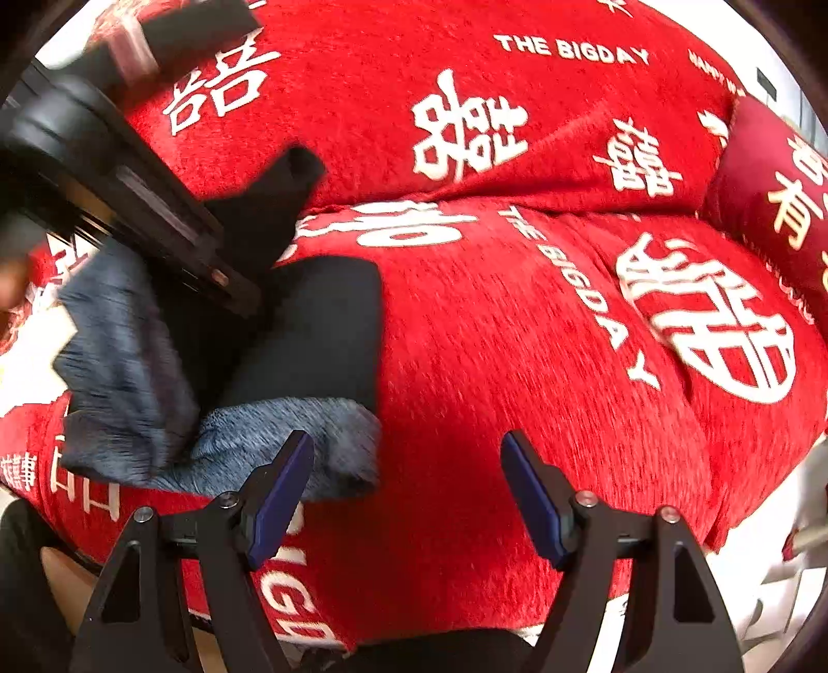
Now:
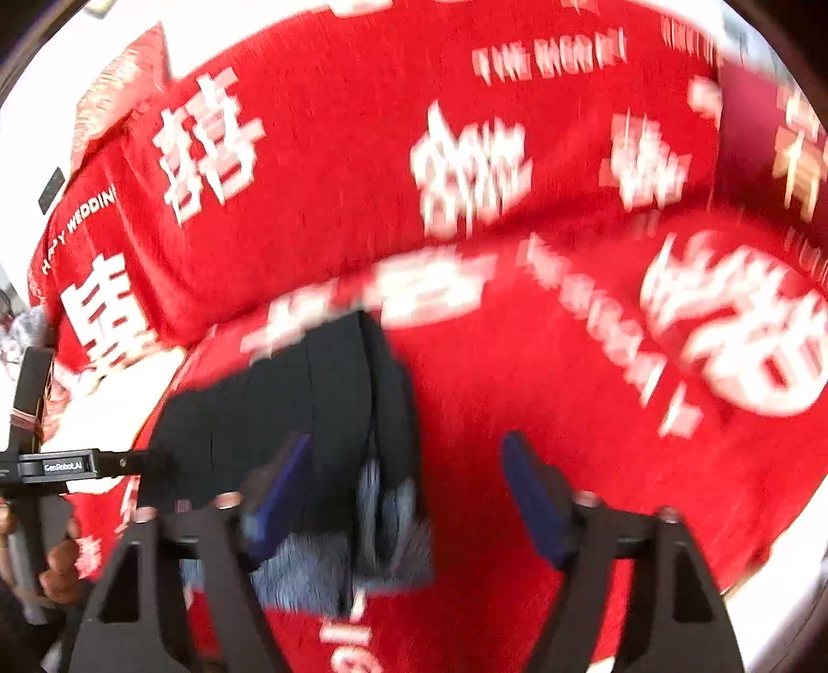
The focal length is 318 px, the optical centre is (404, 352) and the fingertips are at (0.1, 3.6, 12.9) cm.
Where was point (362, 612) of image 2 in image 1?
[299, 527]
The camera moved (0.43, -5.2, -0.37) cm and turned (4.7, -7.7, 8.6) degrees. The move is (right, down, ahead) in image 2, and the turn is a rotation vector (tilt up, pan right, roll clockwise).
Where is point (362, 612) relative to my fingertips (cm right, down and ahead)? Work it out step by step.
Same point in image 1: (299, 527)
Lens distortion: too large to triangulate
Estimated depth ~ 16.1 cm
Right of the camera ~ -2.8 cm
Down from the camera ~ 17.6 cm
From the fingertips = (right, down, depth) - fingertips = (-2.8, 17.6, 16.1) - (0.1, 3.6, 12.9) = (-2.9, 14.0, 3.2) cm
Would closing now pinch that exact spot? no
